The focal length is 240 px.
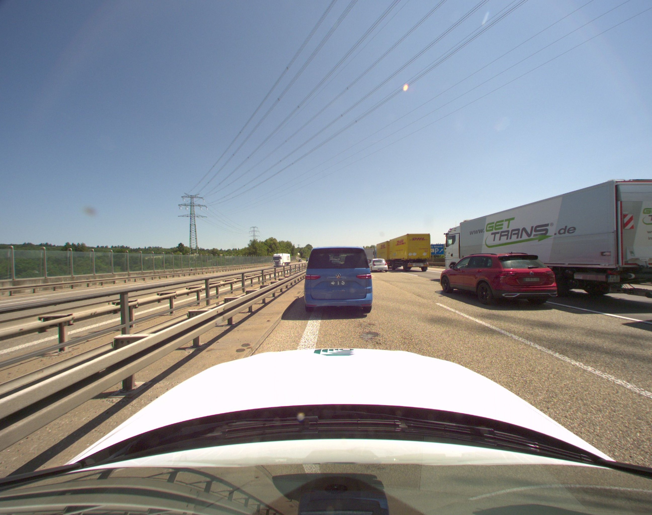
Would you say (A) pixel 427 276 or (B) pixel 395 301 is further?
(A) pixel 427 276

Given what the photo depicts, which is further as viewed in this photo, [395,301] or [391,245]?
[391,245]

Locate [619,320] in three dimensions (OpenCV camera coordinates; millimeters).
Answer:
(6637, 1464, 5611)

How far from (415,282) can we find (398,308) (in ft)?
27.5

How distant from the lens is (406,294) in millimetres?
9995

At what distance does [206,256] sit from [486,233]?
46.1 m

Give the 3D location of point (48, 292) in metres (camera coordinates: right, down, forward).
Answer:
(-22.48, 2.83, 19.47)

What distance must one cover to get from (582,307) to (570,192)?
3822mm

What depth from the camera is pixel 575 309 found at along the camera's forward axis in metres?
6.76

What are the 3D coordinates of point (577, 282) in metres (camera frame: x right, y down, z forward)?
(8.46, 0.88, 8.34)

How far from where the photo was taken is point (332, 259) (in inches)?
251

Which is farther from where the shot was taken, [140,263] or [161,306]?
[140,263]

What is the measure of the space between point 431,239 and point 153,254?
34809 mm

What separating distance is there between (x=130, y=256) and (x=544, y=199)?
36992 mm

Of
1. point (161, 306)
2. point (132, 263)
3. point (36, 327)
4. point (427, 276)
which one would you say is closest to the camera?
point (36, 327)

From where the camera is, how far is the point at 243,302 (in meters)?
5.37

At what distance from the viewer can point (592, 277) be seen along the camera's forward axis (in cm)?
769

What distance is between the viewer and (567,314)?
6.22m

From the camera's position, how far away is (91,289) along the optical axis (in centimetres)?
2183

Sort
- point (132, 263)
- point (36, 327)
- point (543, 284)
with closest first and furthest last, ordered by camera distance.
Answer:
point (36, 327) < point (543, 284) < point (132, 263)

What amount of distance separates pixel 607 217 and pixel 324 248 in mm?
8273

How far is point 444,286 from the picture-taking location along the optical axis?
10627 mm

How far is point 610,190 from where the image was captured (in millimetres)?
6951
